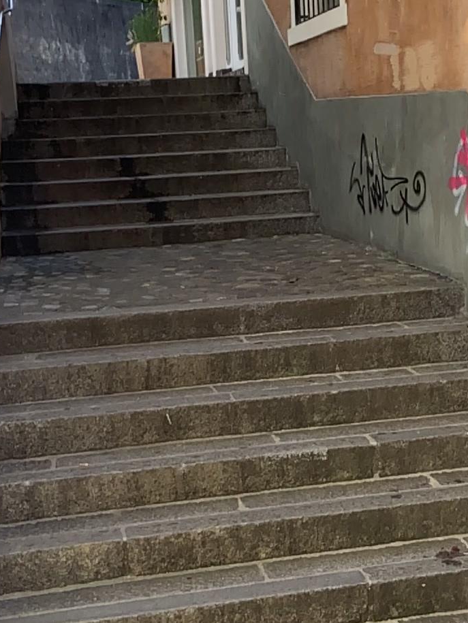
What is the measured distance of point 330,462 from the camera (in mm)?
4612

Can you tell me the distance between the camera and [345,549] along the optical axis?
4.23m

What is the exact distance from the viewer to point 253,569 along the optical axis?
4.14 m

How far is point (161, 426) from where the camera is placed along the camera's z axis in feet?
15.6

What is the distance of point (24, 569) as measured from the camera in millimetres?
4131
